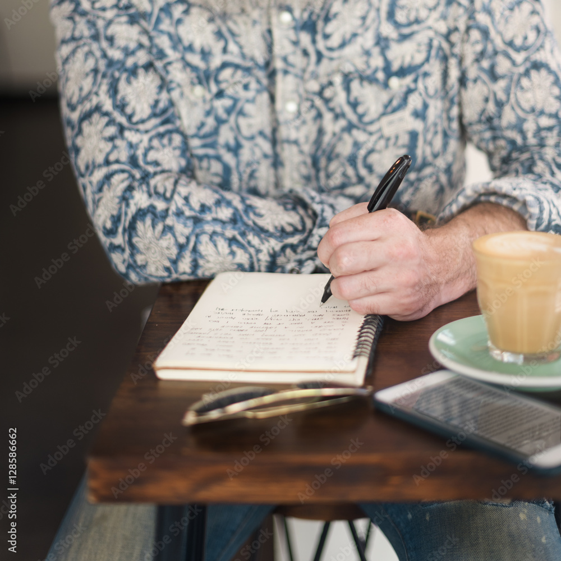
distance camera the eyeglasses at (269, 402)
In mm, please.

617 millimeters

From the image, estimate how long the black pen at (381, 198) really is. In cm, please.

14.9 centimeters

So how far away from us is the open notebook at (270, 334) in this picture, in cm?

71.8 centimeters

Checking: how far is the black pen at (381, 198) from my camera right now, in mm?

780 millimeters

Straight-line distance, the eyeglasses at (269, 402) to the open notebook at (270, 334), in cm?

10.9 centimeters

